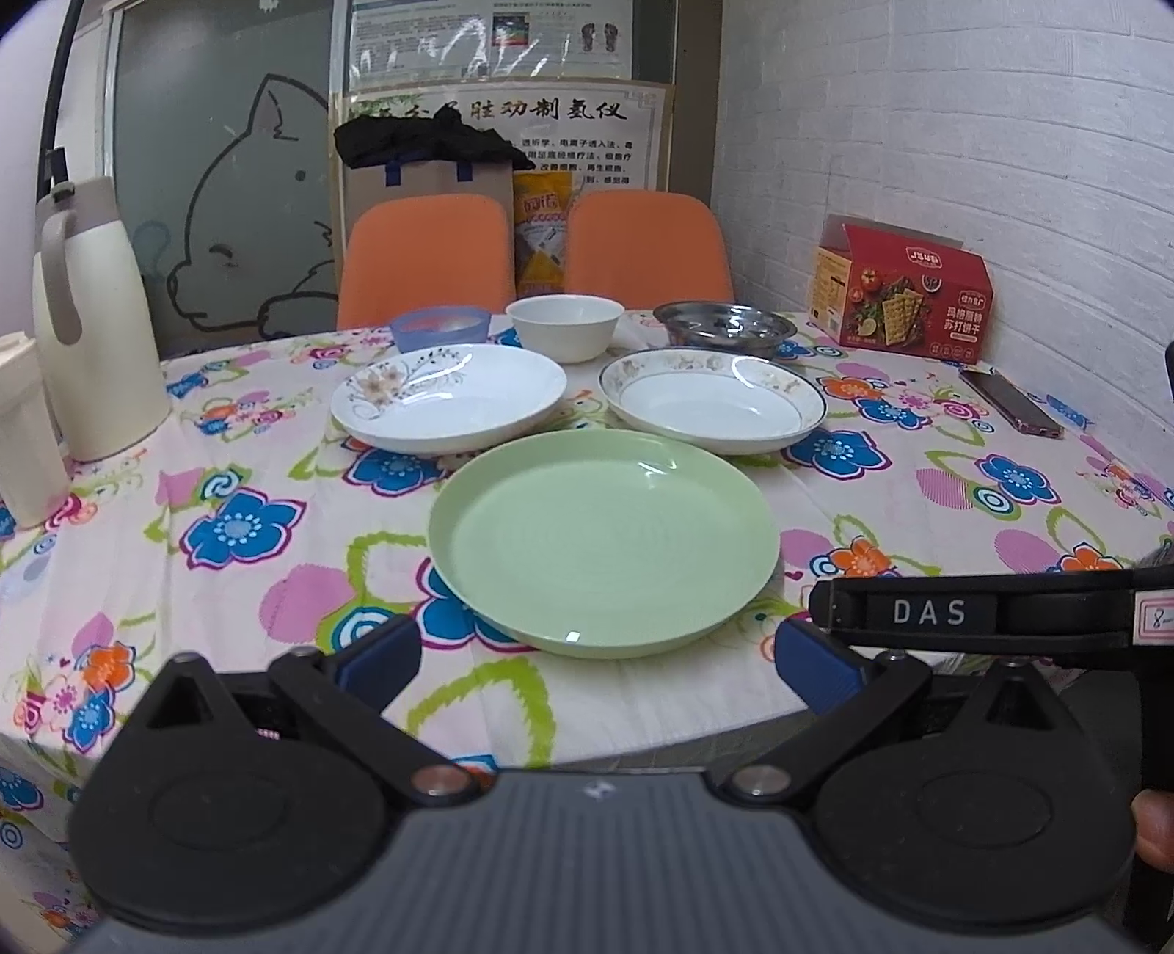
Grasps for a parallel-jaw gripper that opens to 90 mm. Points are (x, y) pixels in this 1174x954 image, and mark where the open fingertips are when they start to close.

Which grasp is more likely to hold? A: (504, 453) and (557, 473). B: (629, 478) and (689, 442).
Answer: B

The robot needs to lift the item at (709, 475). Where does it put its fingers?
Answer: [[704, 522], [806, 539]]

